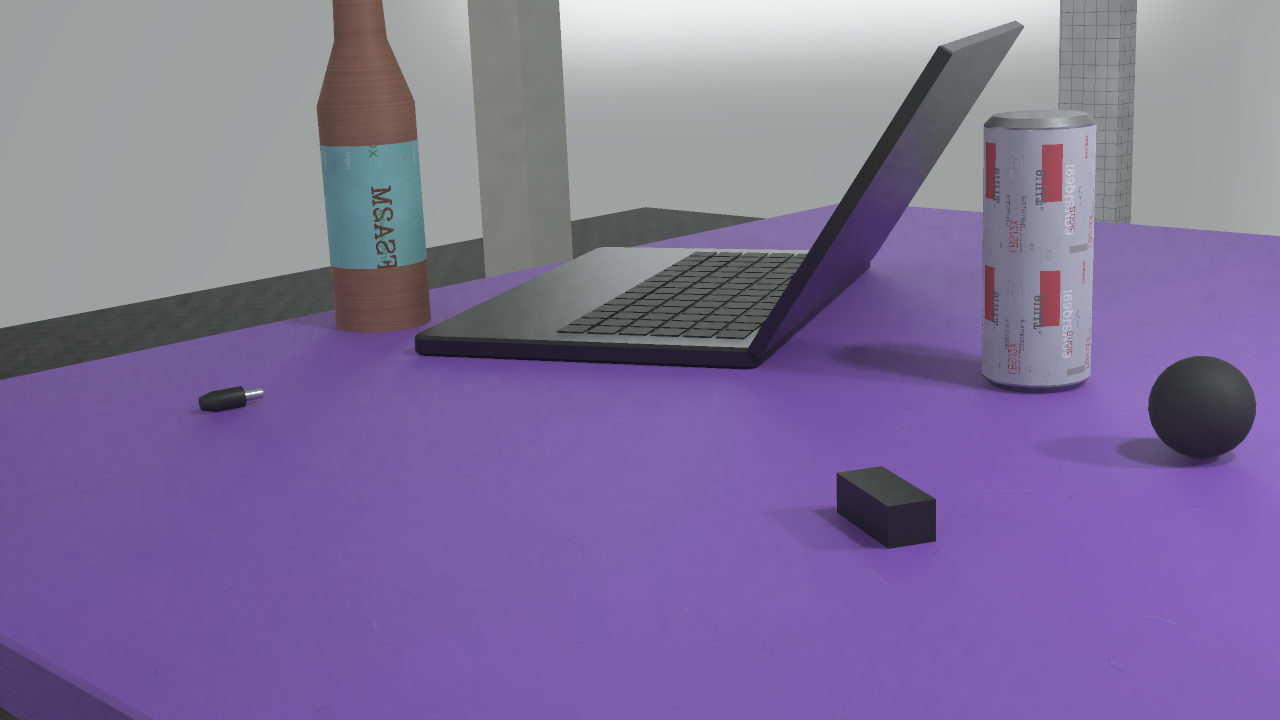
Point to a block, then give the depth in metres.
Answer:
(886, 507), 0.582 metres

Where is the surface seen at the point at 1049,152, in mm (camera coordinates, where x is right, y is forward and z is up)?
(193, 753, 98)

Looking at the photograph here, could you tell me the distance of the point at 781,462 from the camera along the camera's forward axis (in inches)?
27.29

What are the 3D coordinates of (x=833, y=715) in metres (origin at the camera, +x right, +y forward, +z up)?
(0.055, 0.456, -0.101)

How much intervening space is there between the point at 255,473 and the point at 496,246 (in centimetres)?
145.2

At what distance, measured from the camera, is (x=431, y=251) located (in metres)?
6.161

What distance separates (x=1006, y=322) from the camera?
78.1 cm

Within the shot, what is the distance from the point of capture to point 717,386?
32.49 inches

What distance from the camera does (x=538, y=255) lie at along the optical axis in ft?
6.919

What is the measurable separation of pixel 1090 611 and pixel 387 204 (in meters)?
0.572

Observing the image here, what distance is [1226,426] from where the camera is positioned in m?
0.652

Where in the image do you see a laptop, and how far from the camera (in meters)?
(729, 285), 1.022 meters

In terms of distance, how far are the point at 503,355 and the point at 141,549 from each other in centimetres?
31.6

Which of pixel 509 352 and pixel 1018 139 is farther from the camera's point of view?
pixel 509 352

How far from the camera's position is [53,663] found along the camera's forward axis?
1.694ft

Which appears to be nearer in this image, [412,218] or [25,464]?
[25,464]

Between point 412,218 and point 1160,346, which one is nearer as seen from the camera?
point 1160,346

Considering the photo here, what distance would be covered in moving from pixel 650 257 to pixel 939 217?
31.9 centimetres

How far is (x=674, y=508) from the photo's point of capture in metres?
0.639
